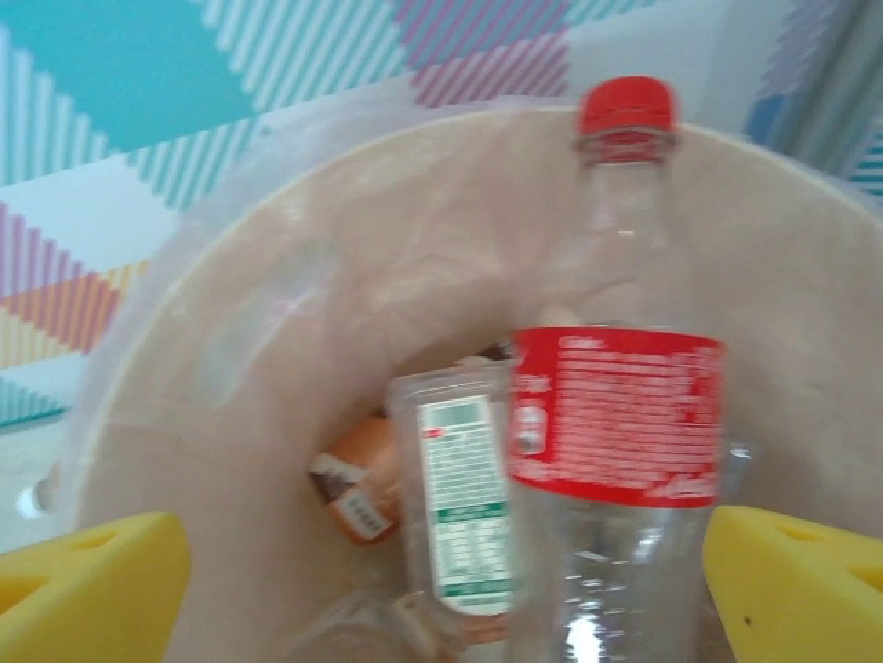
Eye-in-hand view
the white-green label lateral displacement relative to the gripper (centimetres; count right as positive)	+1.0
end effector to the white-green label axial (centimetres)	8.1
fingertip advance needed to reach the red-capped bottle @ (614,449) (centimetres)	4.6
